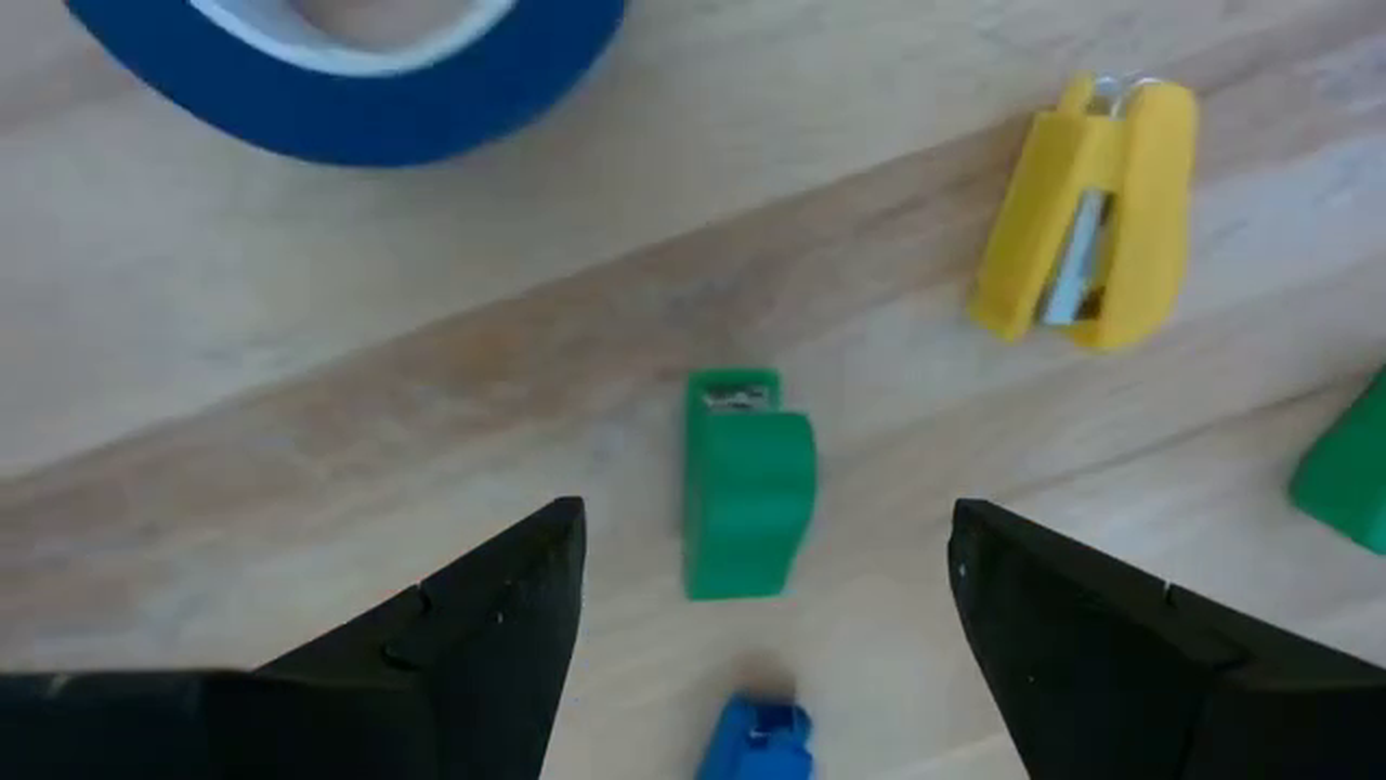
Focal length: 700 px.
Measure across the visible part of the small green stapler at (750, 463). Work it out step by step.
Real size ≈ 3.9 cm
Opposite edges: (750, 369), (750, 596)
Size in pixels = 596 - 369 = 227 px
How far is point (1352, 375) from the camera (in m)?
0.134
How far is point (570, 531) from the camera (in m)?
0.096
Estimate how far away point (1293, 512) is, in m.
0.147
